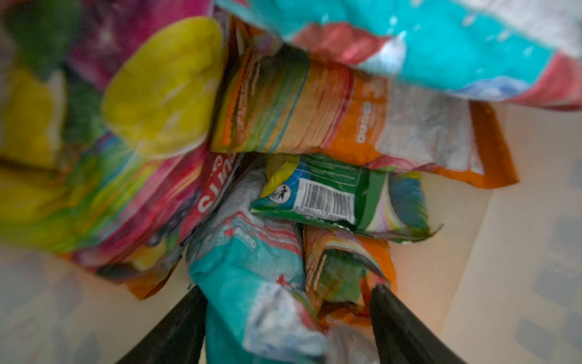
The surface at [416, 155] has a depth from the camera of 99 mm.
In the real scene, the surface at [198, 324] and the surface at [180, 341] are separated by 13 mm, point to point.
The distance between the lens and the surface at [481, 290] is 113 mm.
